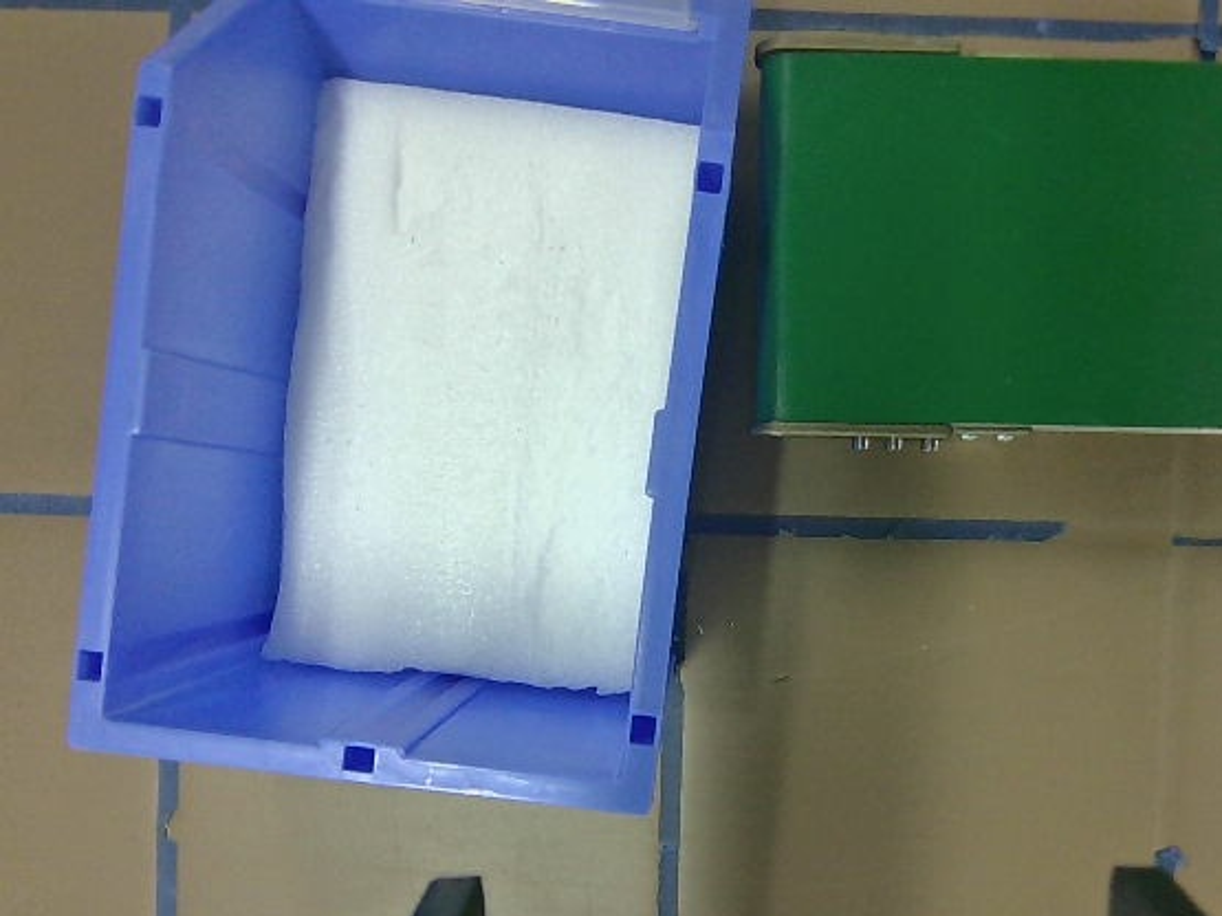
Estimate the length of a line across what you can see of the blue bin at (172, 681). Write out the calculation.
Actual span ≈ 19.8 cm
Opposite edges: (114, 343), (696, 407)
Apparent span = √((696 − 114)² + (407 − 343)²) = 586 px
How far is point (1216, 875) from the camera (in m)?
0.49
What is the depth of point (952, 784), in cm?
49.0
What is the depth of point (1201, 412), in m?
0.41
